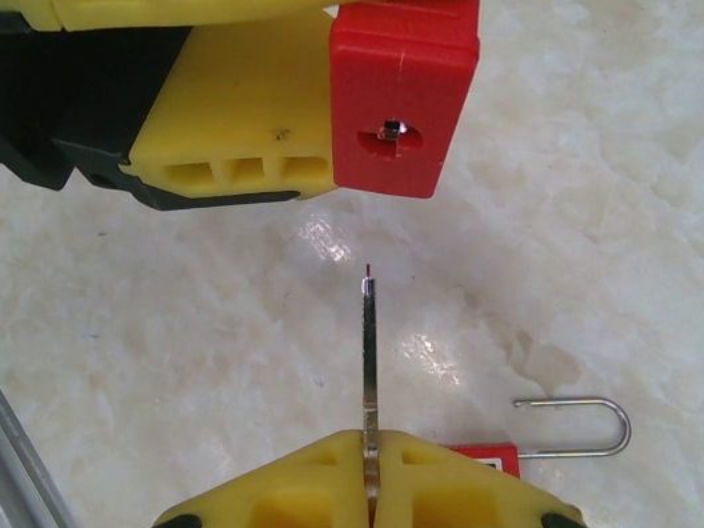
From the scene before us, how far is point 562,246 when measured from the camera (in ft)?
0.97

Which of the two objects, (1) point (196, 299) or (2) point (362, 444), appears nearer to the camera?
(2) point (362, 444)

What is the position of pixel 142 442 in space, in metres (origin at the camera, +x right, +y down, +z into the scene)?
(-0.132, 0.112, 0.332)

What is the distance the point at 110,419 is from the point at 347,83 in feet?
1.09

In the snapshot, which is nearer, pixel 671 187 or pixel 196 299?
pixel 671 187

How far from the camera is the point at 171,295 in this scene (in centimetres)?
34.8

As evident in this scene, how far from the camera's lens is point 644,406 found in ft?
0.88

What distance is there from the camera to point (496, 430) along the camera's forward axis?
0.28m

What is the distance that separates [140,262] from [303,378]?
0.14 metres

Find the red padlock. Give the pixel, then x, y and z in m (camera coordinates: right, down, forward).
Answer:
(404, 76), at (0.007, -0.026, 0.072)

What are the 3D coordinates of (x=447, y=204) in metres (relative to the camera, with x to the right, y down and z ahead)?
(0.058, -0.036, 0.317)

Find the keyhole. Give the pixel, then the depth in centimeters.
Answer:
[391, 135], 8.6 centimeters

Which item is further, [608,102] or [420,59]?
[608,102]

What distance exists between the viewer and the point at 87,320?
14.16 inches

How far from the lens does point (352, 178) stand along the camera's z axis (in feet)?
0.33

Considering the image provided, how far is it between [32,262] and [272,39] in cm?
34.5

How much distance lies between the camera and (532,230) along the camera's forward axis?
302 millimetres

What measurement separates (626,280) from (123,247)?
320 millimetres

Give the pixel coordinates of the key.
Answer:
(368, 363)

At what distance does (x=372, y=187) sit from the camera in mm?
101
